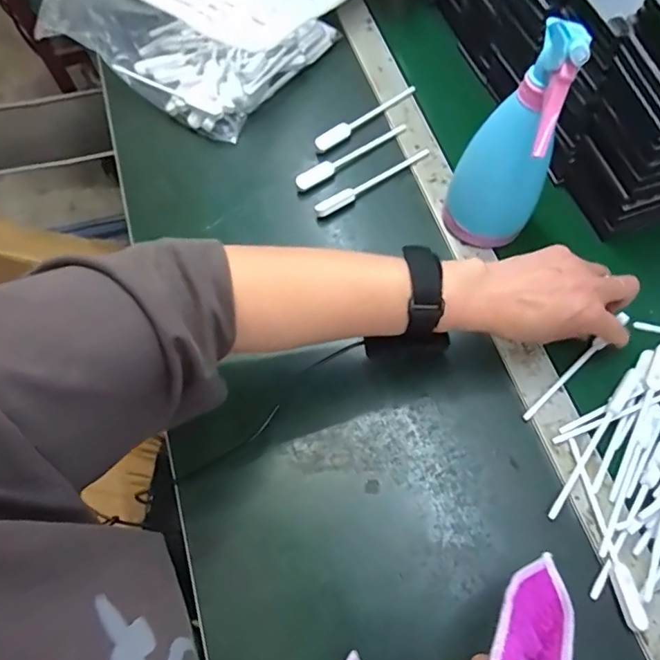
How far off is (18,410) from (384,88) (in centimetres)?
52.6

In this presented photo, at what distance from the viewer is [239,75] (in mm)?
599

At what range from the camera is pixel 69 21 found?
0.665 metres

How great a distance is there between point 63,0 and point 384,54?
0.378 meters

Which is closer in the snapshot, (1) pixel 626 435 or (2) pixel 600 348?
(1) pixel 626 435

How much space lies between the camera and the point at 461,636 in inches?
13.43

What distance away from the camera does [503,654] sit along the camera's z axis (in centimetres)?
25.7

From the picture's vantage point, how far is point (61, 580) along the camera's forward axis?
0.247 meters

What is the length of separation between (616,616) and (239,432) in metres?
0.317

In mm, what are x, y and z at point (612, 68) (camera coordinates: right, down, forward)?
(235, -214, 436)

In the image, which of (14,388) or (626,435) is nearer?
(14,388)

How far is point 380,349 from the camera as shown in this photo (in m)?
0.426

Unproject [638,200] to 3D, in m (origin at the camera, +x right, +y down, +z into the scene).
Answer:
(0.283, -0.116, 0.466)

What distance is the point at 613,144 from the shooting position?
17.92 inches

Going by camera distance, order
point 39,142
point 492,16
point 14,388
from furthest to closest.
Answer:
point 39,142 → point 492,16 → point 14,388

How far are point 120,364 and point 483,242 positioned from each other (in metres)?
0.364

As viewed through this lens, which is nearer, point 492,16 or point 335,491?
point 335,491

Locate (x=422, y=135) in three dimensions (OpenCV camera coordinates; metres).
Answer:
(0.103, -0.209, 0.581)

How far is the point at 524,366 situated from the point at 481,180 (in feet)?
0.556

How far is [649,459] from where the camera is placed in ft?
1.282

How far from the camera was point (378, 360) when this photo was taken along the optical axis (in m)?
0.462

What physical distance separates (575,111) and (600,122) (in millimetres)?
34

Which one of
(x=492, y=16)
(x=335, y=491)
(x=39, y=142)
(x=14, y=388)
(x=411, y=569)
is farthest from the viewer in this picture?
(x=39, y=142)
